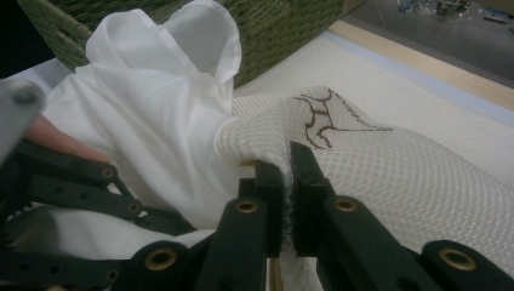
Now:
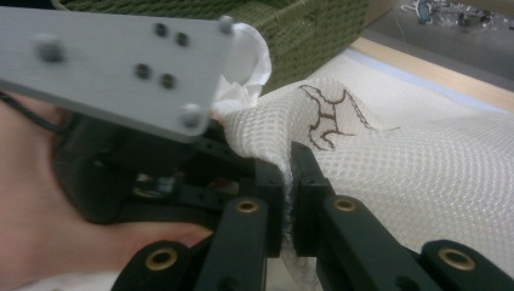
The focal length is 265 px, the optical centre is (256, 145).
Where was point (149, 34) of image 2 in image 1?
out of view
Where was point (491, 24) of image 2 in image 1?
[467, 14]
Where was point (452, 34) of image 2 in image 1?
[430, 23]
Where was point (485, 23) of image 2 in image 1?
[461, 13]
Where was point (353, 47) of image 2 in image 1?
[331, 30]
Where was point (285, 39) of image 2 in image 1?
[258, 17]
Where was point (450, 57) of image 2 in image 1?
[428, 46]
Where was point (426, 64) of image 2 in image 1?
[405, 49]
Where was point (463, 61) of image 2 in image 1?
[440, 50]
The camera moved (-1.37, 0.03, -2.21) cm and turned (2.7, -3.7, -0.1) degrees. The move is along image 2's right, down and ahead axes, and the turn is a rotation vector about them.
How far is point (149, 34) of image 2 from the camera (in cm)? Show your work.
Same point in image 1: out of view, so can't triangulate
Estimated depth ≈ 7.0 cm
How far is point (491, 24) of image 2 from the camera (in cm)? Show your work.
Same point in image 1: (467, 14)
Lens distortion: small
Corrected for the turn = (467, 14) rotated by (-2.7, 3.7, 0.1) degrees = (491, 23)
Parallax in y = 23 - 24 = -1 px, too small to triangulate
Estimated depth ≈ 172.5 cm
